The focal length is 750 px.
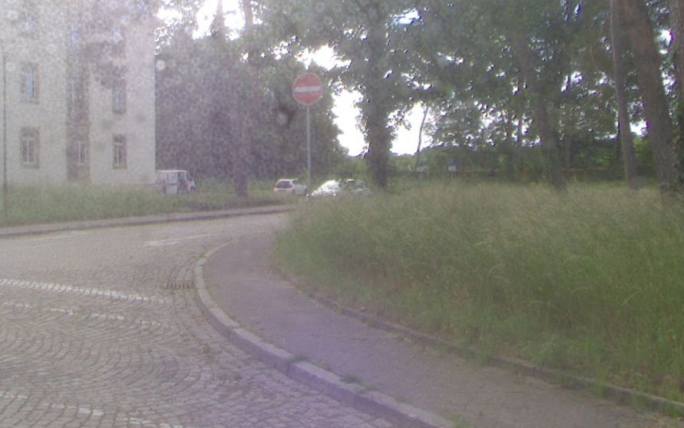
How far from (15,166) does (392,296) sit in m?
35.7

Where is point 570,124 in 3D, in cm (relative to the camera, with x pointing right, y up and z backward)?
(1311, 511, -4663)

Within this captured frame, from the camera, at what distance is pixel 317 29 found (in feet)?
58.9

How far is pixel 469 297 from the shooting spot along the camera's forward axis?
745 centimetres

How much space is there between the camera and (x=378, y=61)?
17036 mm

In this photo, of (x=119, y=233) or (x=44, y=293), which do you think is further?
(x=119, y=233)

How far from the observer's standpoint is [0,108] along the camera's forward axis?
3776cm

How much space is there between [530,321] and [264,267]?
6751 mm

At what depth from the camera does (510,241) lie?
714cm

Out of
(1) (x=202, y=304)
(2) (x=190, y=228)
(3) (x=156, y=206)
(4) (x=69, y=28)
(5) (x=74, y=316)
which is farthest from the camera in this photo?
(4) (x=69, y=28)

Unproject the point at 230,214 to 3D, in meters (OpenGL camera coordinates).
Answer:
(-4.72, 0.01, -31.53)

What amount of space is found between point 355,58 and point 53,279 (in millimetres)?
9860

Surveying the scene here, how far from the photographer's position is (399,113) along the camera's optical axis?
1775 centimetres

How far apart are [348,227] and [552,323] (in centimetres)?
368

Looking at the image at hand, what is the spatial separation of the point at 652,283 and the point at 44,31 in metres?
40.9

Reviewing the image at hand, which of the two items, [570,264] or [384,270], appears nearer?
[570,264]

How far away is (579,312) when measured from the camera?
6.46 metres

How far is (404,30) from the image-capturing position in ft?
60.3

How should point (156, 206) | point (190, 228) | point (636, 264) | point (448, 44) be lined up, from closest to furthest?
1. point (636, 264)
2. point (448, 44)
3. point (190, 228)
4. point (156, 206)

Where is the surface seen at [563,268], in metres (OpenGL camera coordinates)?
(1.80, -0.42, -6.64)

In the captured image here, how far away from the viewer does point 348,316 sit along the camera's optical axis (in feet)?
27.3

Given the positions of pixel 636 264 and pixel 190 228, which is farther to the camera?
pixel 190 228

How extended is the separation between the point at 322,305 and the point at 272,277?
8.20 feet
